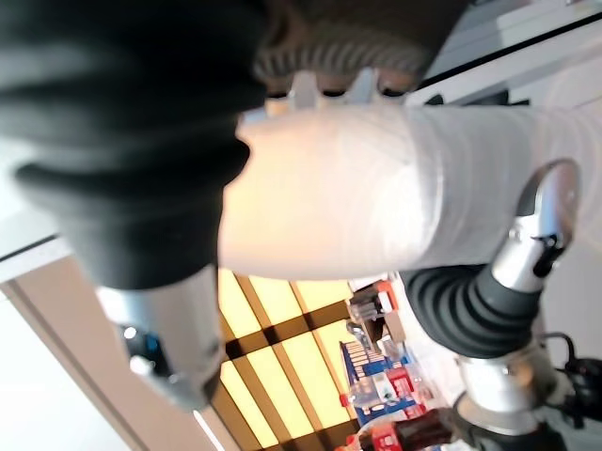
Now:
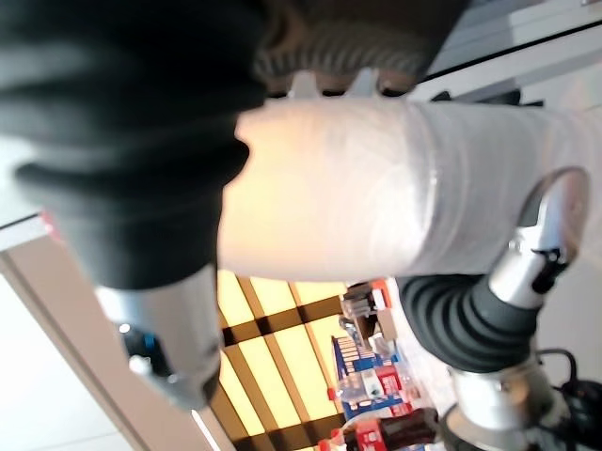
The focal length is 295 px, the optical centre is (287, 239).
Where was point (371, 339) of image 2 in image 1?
[379, 342]
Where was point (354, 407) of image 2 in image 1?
[367, 412]
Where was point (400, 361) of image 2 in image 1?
[410, 362]
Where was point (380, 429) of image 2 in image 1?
[396, 433]
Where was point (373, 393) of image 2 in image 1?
[386, 396]
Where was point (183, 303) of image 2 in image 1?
on the gripper
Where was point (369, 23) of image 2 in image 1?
on the gripper
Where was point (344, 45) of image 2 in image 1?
on the gripper
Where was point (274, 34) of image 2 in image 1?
on the gripper
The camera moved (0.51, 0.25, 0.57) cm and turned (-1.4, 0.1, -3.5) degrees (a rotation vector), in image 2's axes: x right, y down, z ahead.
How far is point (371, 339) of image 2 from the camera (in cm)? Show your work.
Same point in image 1: (379, 342)
Lens distortion: small
With the camera's turn undone = (379, 342) rotated by (1.4, -0.1, 3.5) degrees = (371, 339)
Disparity in x = 371 − 371 = 0 px, too small to triangulate
Depth ≈ 90.5 cm
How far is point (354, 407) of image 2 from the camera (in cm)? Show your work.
Same point in image 1: (367, 412)
Lens distortion: small
With the camera's turn undone = (367, 412) rotated by (1.4, -0.1, 3.5) degrees = (355, 407)
Disparity in x = 355 − 354 = 1 px, too small to triangulate
Depth ≈ 82.7 cm
